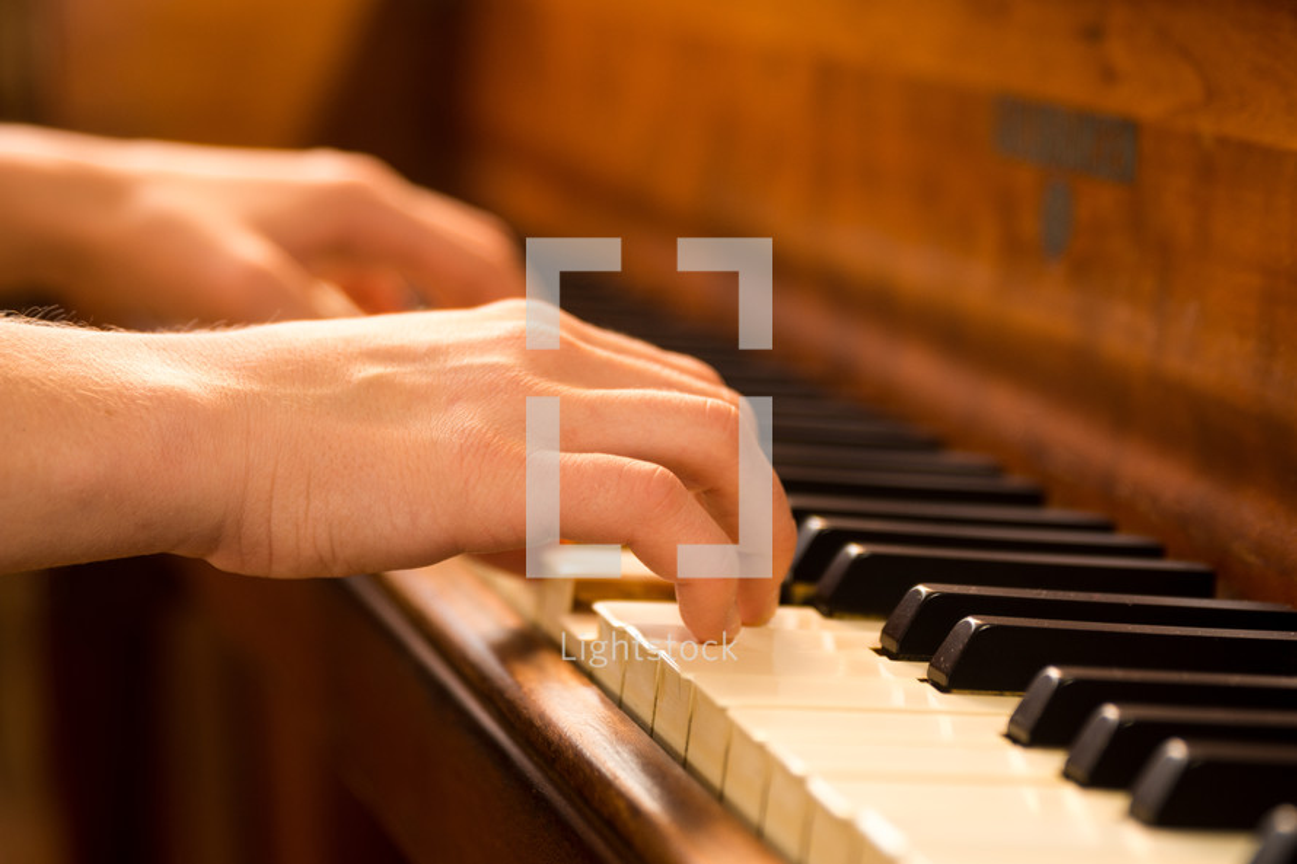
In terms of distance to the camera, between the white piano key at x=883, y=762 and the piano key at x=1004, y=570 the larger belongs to the piano key.
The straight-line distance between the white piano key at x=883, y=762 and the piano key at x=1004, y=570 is 104 millimetres.
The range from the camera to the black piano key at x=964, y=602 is 460 millimetres.
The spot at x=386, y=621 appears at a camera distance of 546 millimetres.
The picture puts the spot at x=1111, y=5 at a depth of 566 millimetres.
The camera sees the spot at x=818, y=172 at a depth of 728 millimetres.
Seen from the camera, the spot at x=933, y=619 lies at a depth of 457 millimetres.
